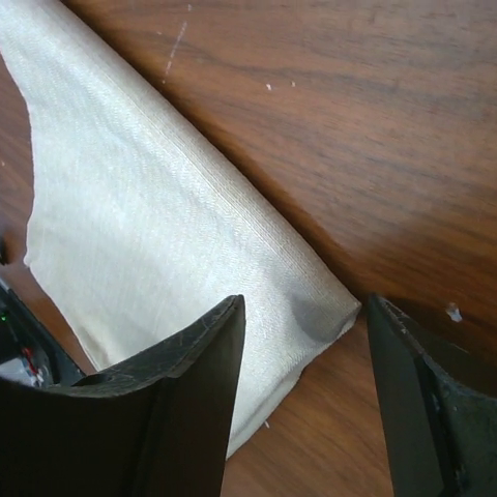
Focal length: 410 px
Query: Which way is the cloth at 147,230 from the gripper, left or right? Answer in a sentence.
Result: The cloth at 147,230 is positioned to the gripper's left.
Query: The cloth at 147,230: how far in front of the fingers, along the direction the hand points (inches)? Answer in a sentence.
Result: Moving straight along its axis, the tool tip reaches the level of the cloth at 147,230 after 3.1 in.
